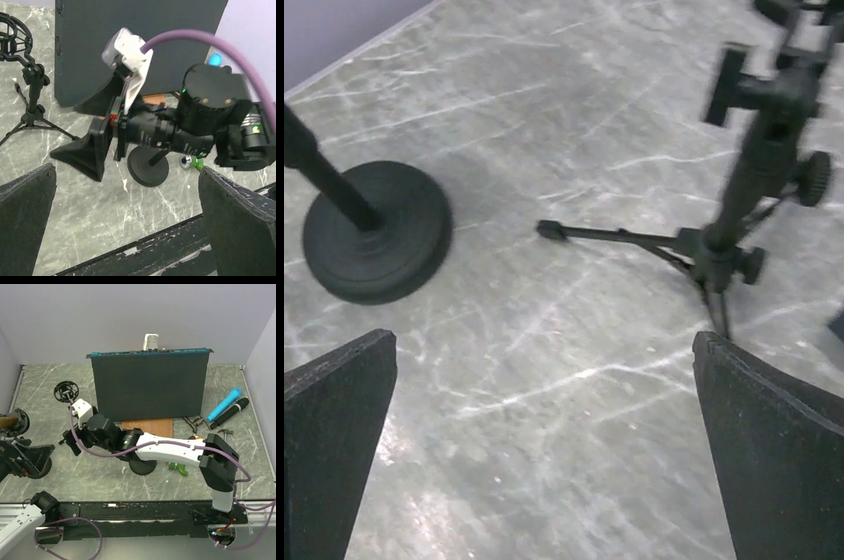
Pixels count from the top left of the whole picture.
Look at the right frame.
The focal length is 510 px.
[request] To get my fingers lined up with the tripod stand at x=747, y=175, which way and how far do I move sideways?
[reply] right 7.9 cm
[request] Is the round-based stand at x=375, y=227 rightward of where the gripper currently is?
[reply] no
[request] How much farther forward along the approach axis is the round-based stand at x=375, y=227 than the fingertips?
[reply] 17.3 cm
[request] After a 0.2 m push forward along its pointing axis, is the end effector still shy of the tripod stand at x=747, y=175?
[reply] no
